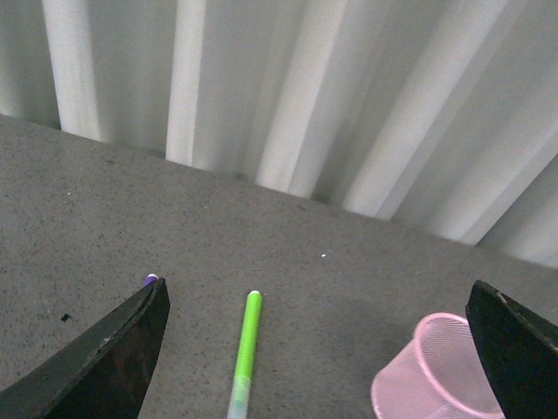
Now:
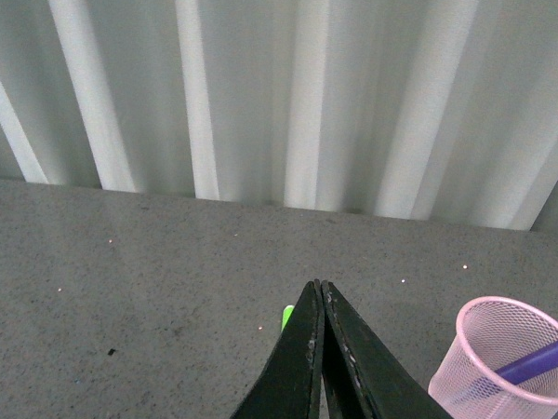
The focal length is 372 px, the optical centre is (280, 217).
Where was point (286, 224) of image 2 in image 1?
[257, 204]
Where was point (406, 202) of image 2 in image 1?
[375, 201]
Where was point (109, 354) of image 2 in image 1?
[62, 319]
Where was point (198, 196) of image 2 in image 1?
[169, 158]
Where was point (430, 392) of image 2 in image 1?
[373, 387]
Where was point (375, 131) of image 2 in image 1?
[360, 127]
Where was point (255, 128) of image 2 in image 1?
[241, 99]
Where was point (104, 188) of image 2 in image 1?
[64, 130]
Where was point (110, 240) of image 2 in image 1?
[68, 192]
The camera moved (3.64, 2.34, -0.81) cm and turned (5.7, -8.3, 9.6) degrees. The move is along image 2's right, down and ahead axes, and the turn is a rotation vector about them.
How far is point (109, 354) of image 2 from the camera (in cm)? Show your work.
Match in image 1: (62, 319)
Lens distortion: small
Without the rotation = (62, 319) rotated by (-5.7, 8.3, -9.6) degrees = (144, 381)
Disparity in x = 144 − 109 = 35 px
Pixels from centre = 144 − 280 = -136 px
Depth = (focal length × move right − pixels from centre × move ahead) ÷ disparity = (372 × 3.64 − (-136) × (-0.81)) ÷ 35 = (1354.08 − 110.16) ÷ 35 = 1243.92 ÷ 35 = 35.5 cm
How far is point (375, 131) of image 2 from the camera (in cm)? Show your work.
Match in image 1: (360, 127)
Lens distortion: small
Without the rotation = (360, 127) rotated by (-5.7, 8.3, -9.6) degrees = (402, 146)
Disparity in x = 402 − 375 = 27 px
Pixels from centre = 402 − 280 = 122 px
Depth = (focal length × move right − pixels from centre × move ahead) ÷ disparity = (372 × 3.64 − 122 × (-0.81)) ÷ 27 = (1354.08 − (-98.82)) ÷ 27 = 1452.9 ÷ 27 = 53.8 cm
